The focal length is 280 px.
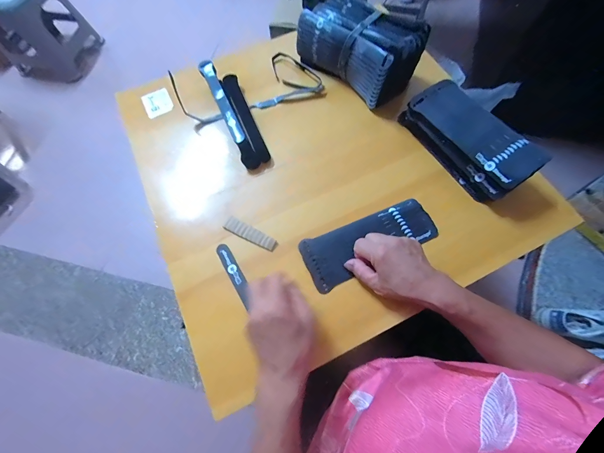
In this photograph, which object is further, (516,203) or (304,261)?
(516,203)

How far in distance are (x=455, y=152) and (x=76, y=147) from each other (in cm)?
169.6

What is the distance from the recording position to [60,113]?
1385 mm

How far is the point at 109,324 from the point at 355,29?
3.288 ft

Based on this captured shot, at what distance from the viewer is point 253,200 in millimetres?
444

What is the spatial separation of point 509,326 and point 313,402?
327mm

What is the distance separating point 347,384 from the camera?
0.360 meters

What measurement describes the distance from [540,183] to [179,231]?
566 millimetres

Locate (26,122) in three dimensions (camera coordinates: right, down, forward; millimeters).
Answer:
(-1224, -460, 1232)

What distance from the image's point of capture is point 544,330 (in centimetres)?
32.6

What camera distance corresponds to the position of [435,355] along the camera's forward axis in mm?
483

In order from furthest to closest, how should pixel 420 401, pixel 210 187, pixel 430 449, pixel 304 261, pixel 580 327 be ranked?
pixel 580 327, pixel 210 187, pixel 304 261, pixel 420 401, pixel 430 449

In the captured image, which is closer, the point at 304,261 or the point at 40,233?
the point at 304,261

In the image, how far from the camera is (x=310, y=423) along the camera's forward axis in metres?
0.459

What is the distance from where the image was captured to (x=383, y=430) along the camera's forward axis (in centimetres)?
23.7

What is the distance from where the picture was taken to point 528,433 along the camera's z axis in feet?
0.673

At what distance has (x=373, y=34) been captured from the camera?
0.451 metres

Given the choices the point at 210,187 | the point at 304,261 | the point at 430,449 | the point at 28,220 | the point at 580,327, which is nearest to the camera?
the point at 430,449

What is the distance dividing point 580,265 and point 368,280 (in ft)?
2.793

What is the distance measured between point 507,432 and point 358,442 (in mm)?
115

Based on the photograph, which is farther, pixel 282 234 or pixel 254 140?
pixel 254 140

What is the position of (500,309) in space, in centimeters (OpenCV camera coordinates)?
(24.4, 10.2, 34.1)

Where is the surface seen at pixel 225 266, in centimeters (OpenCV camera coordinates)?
(-11.1, 5.8, 40.5)
